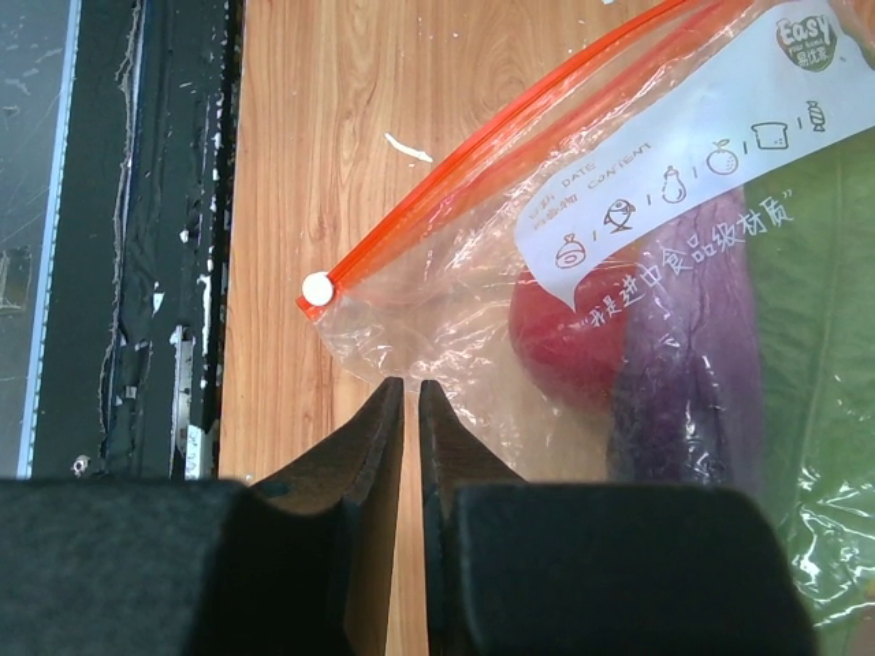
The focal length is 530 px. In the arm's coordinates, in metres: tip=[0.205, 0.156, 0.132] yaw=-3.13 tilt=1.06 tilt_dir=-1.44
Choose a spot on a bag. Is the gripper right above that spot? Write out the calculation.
Bag: pixel (643, 233)
Going straight down, the gripper lands at: (471, 407)
Offset right in the picture ≈ 0.068 m
Offset up in the picture ≈ 0.047 m
Picture right, in the arm's axes = (cos(yaw), sin(yaw)) = (cos(-3.13), sin(-3.13)) = (-1.000, -0.012)
Picture up, in the arm's axes = (-sin(yaw), cos(yaw)) = (0.012, -1.000)
Move = offset right · picture right + offset up · picture up = 0.068 · (-1.000, -0.012) + 0.047 · (0.012, -1.000) = (-0.067, -0.048) m
Goal = tip + move = (0.205, 0.156) + (-0.067, -0.048) = (0.138, 0.108) m
Distance to move = √((-0.067)² + (-0.048)²) = 0.082 m
Lined up (within 0.02 m)? 0.082 ≥ 0.02, so no
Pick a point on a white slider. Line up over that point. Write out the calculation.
White slider: pixel (317, 287)
Going straight down, the gripper lands at: (471, 407)
Offset right in the picture ≈ -0.069 m
Offset up in the picture ≈ 0.056 m
Picture right, in the arm's axes = (cos(yaw), sin(yaw)) = (cos(-3.13), sin(-3.13)) = (-1.000, -0.012)
Picture up, in the arm's axes = (-sin(yaw), cos(yaw)) = (0.012, -1.000)
Move = offset right · picture right + offset up · picture up = -0.069 · (-1.000, -0.012) + 0.056 · (0.012, -1.000) = (0.070, -0.055) m
Goal = tip + move = (0.205, 0.156) + (0.070, -0.055) = (0.275, 0.101) m
Distance to move = √(0.070² + (-0.055)²) = 0.089 m
Lined up before moving (within 0.02 m)? 0.089 ≥ 0.02, so no
